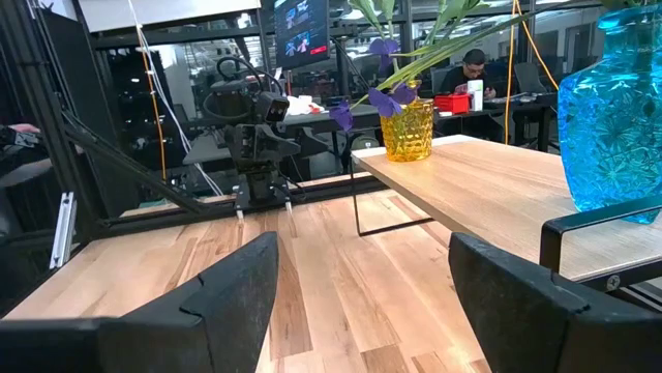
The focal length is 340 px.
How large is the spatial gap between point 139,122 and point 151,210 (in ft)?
9.664

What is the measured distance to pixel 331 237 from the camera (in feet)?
1.903

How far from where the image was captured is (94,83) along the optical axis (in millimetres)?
2776

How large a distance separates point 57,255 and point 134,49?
10.437 ft

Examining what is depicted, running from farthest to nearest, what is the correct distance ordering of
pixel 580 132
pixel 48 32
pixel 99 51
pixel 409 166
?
pixel 99 51
pixel 48 32
pixel 409 166
pixel 580 132

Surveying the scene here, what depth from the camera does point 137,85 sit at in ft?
10.359

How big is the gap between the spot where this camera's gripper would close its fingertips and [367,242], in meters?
0.446

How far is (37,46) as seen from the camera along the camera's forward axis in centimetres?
59.6

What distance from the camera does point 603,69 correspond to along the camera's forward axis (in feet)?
0.678

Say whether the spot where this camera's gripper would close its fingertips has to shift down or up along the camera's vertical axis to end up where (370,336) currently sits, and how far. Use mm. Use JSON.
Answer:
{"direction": "down", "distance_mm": 136}

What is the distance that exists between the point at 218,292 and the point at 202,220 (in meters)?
0.718

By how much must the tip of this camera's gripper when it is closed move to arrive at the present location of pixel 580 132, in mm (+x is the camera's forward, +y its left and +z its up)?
(107, -148, 54)

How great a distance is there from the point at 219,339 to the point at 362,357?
293 millimetres

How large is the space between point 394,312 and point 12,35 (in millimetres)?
767

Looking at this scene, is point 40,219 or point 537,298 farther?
point 40,219

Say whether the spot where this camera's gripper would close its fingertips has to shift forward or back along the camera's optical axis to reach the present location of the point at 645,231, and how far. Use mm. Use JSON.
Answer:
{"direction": "forward", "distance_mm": 89}

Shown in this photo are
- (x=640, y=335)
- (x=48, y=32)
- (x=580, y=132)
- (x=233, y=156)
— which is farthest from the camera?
(x=48, y=32)

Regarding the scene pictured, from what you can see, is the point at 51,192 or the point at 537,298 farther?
the point at 51,192

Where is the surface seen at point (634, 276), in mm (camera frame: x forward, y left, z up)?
(171, -154, -46)

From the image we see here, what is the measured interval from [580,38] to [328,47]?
4.340m

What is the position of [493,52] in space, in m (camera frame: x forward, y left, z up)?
(3.576, -1.680, 1.445)

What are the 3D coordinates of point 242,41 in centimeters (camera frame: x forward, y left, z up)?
(330.7, 94.3, 143.6)

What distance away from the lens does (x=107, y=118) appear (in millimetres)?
2899

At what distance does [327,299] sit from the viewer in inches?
16.30

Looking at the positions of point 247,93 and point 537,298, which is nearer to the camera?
point 537,298

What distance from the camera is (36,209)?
225.0cm

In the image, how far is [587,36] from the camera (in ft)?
13.333
